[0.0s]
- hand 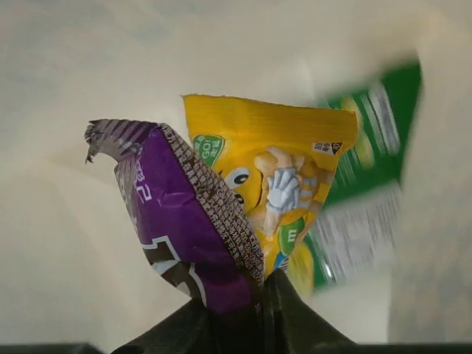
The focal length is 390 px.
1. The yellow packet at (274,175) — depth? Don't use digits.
five inches
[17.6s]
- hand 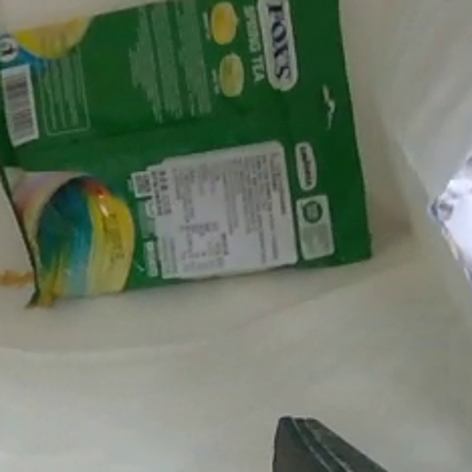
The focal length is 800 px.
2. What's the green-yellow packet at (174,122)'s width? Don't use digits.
seven inches
